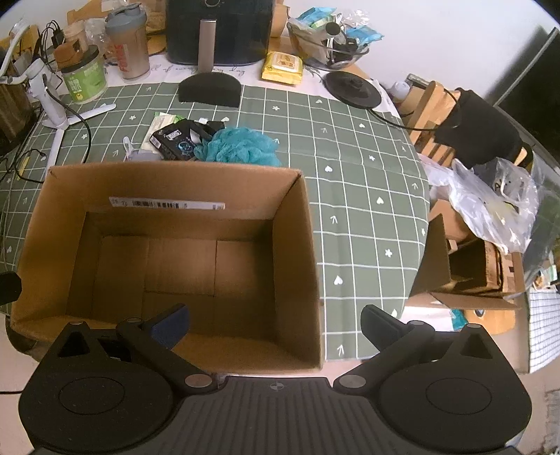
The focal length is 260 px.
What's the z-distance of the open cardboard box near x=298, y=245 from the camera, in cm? About 22.0cm.
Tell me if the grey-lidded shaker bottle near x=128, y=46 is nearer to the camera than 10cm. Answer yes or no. No.
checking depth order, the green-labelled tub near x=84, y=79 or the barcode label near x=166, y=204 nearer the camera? The barcode label.
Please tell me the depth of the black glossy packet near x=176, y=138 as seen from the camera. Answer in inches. About 14.3in.
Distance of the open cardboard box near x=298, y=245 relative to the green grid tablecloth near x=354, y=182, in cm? About 27.6cm.
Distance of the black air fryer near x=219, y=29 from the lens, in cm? About 40.8cm.
